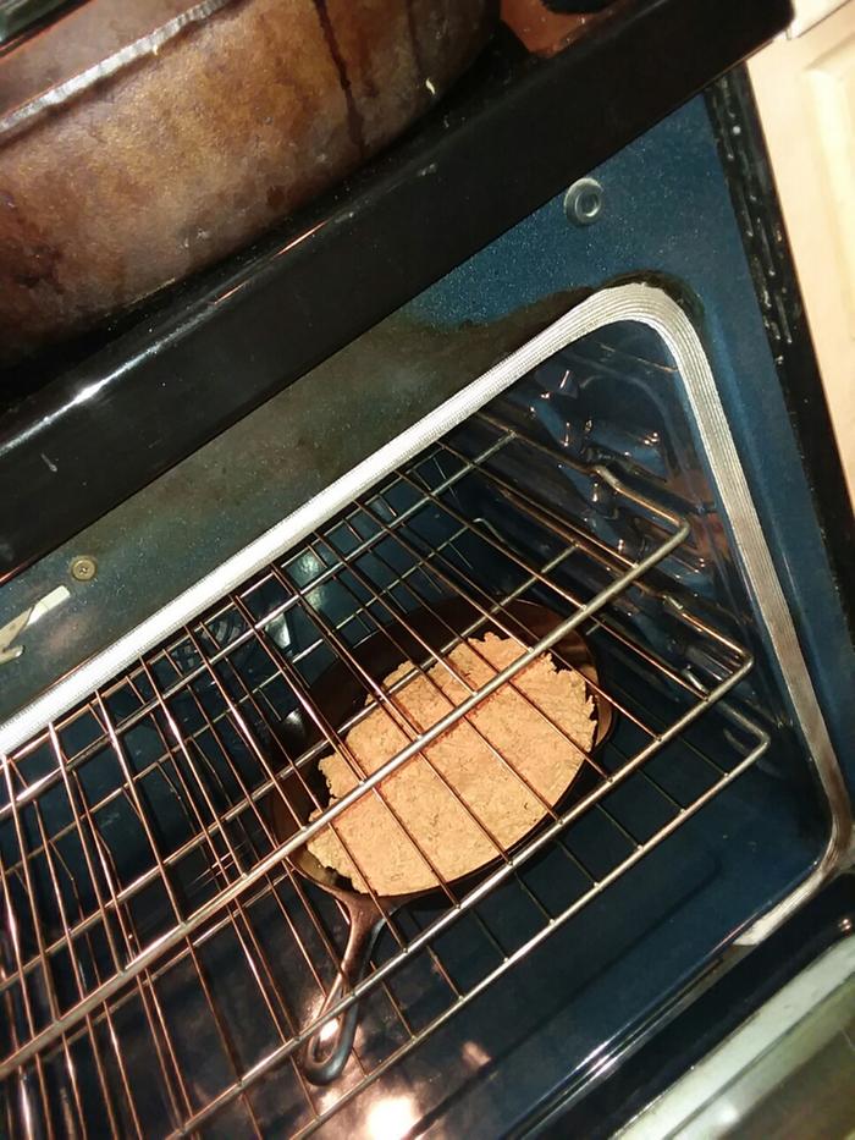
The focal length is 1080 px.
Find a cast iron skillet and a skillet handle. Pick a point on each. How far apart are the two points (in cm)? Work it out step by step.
Cast iron skillet: pixel (345, 705), depth ≈ 78.6 cm
Skillet handle: pixel (345, 1025), depth ≈ 62.9 cm
Gap across the image ≈ 16.7 cm
Depth gap = 78.6 - 62.9 = 15.7 cm
Distance = √(gap across the image² + depth gap²) = √(16.7² + 15.7²) = 22.9 cm
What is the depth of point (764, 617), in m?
0.56
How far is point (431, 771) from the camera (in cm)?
72.9
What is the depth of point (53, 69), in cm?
37.4
